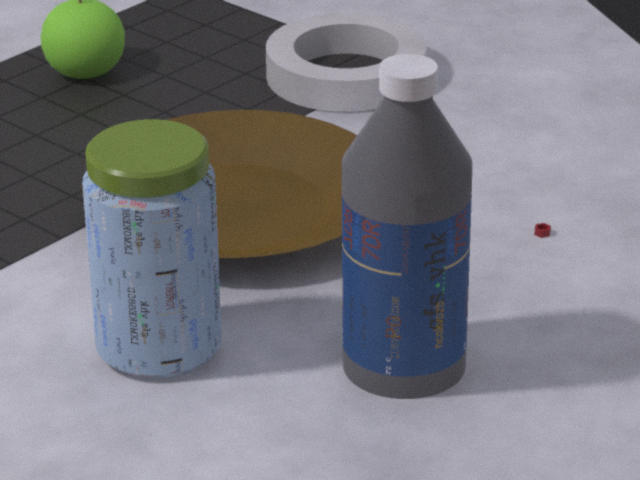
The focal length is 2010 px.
Query: Is the bottle at pixel [406, 241] nearer than 200cm to the camera or not?
Result: Yes.
Query: How far is the bottle at pixel [406, 241] located from the jar at pixel [152, 247]? I need it in centimeters. Just the number.
Result: 13.7
Query: depth of the jar at pixel [152, 247]
I need it in centimeters. Just the number.
Result: 107.4
Query: Which one is less deep in the scene, the point at [160, 153] or the point at [226, 220]?
Result: point at [160, 153]
Query: Checking: how far is the point at [332, 238] from my camera right now? I need it in centimeters. Just the number.
Result: 120.7
